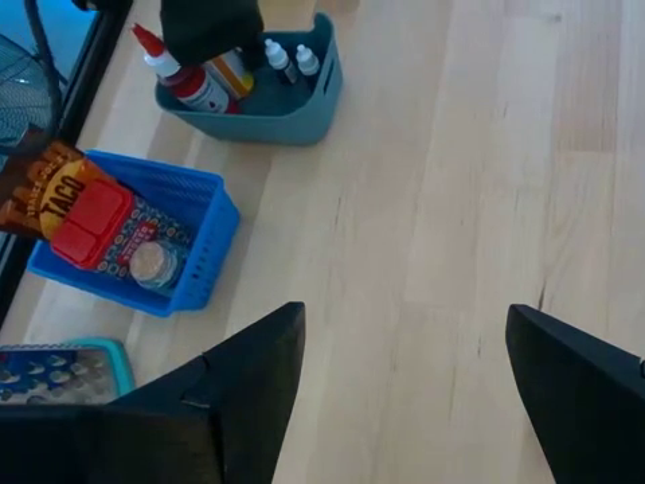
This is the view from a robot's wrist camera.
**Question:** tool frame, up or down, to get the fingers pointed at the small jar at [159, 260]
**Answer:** Move down.

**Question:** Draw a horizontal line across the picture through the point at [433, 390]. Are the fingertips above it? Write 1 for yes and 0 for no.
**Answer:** 1.

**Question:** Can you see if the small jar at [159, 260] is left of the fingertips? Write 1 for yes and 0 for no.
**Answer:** 1

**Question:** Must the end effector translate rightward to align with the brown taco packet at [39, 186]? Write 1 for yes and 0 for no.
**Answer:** 0

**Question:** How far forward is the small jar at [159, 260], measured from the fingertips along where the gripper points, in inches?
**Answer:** Close to 7.9in.

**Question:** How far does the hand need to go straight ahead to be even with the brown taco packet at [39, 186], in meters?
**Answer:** 0.217m.

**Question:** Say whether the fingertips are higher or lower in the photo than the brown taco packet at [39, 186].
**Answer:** In the photo, the fingertips appear lower than the brown taco packet at [39, 186].

